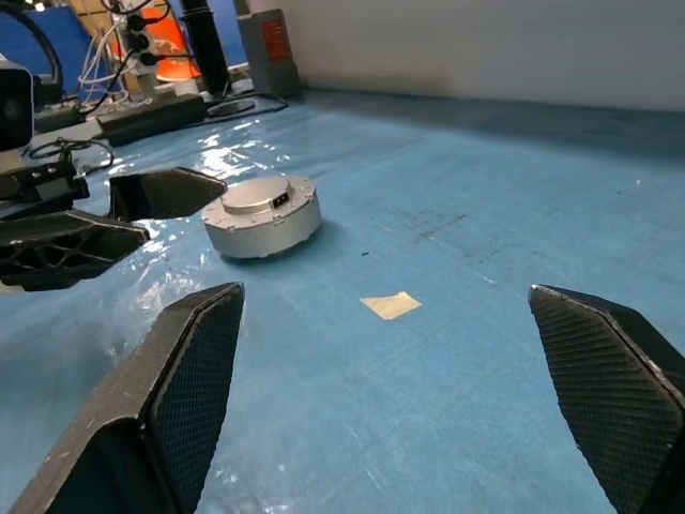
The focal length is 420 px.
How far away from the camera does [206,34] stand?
97.5 centimetres

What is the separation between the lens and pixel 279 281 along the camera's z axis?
29.9cm

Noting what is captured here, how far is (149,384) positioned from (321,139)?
576mm

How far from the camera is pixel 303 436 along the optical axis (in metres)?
0.186

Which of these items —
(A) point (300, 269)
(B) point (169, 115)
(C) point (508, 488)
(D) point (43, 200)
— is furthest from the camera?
(B) point (169, 115)

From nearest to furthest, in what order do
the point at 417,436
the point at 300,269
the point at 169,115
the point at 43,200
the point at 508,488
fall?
1. the point at 508,488
2. the point at 417,436
3. the point at 43,200
4. the point at 300,269
5. the point at 169,115

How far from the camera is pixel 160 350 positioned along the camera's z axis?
6.9cm

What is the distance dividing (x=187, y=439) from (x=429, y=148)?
0.478 metres

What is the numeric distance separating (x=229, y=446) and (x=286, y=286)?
123 mm

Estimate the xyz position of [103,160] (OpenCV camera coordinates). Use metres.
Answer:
(-0.384, -0.162, 0.690)

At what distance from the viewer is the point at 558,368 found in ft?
0.299

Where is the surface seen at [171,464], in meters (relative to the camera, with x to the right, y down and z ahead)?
(-0.025, 0.031, 0.064)

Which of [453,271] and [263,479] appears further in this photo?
[453,271]

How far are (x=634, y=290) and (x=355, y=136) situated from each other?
0.426 m

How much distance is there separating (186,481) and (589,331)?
0.251ft

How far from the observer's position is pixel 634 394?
0.221 ft

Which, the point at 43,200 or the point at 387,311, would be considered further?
the point at 387,311

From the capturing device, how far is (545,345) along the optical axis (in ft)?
0.316

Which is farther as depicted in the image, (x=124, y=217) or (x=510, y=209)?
(x=510, y=209)

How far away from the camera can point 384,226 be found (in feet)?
1.140

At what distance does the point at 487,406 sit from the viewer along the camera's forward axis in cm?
18.4

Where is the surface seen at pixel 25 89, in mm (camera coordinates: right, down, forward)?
(-160, -87, 215)

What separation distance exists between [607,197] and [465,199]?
10.7 cm
